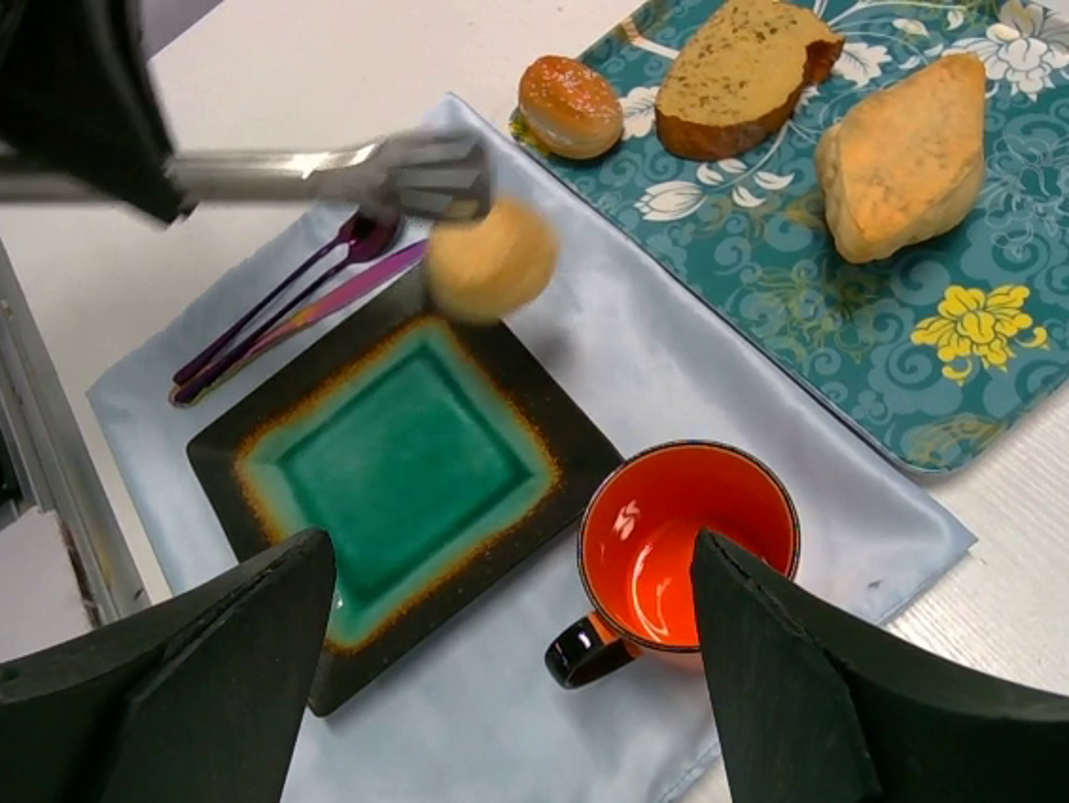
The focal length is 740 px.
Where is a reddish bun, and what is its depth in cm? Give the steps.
Position in the image: (568, 105)
Edge pixels: (519, 107), (621, 107)
Apparent size = 621 - 519 = 102 px
Physical size ≈ 6.8 cm
Distance from the camera = focal length * physical size / apparent size = 740 * 6.8 / 102 = 49.3 cm
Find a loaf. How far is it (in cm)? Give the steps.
Position in the image: (909, 152)
Edge pixels: (822, 196), (984, 128)
Apparent size = sqrt((984 - 822)^2 + (196 - 128)^2) = 176 px
Physical size ≈ 9.0 cm
Distance from the camera = focal length * physical size / apparent size = 740 * 9.0 / 176 = 37.8 cm
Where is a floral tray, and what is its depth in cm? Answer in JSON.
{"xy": [998, 381], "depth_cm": 36.6}
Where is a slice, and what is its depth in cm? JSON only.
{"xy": [742, 71], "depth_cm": 45.6}
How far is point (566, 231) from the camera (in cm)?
47.1
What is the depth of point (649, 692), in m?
0.36
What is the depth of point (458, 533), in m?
0.41
